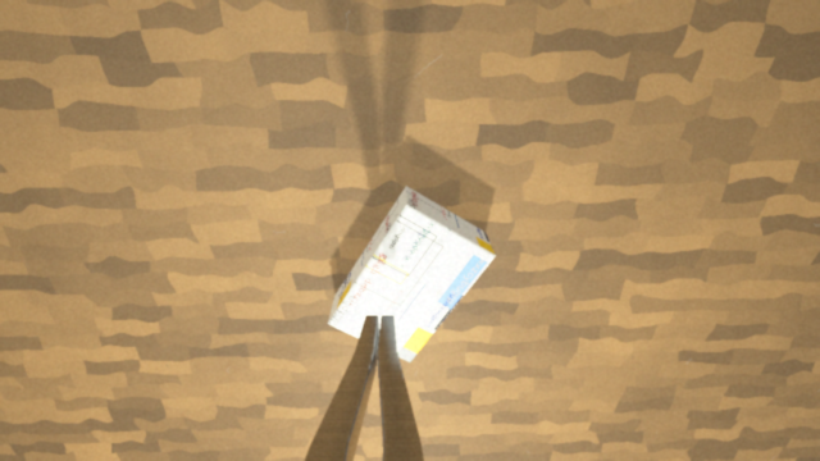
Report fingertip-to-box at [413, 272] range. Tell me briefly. 3 centimeters.
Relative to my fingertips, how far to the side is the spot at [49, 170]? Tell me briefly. Close to 16 centimeters to the left.
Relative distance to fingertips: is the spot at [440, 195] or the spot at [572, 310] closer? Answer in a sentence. I'd say the spot at [440, 195].
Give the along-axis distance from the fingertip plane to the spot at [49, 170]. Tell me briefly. Something like 5 centimeters.
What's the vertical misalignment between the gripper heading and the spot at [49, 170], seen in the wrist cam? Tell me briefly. 5 centimeters up.
